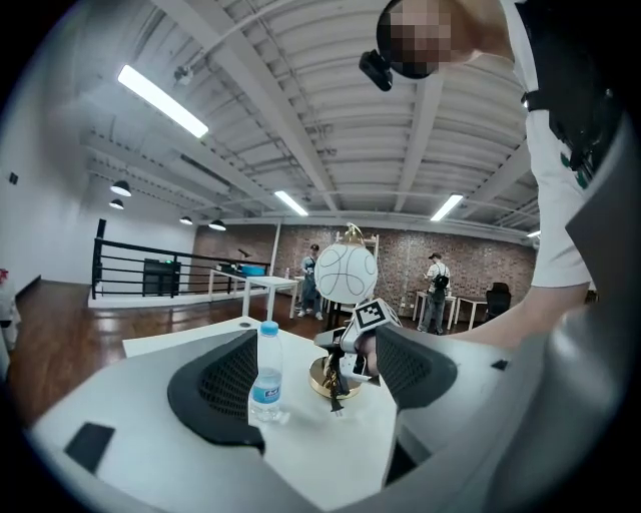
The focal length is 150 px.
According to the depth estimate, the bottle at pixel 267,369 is 23 cm from the camera.
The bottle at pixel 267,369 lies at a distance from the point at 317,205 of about 465 cm.
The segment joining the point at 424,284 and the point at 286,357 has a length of 426 cm.
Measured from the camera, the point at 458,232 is 333 cm away.
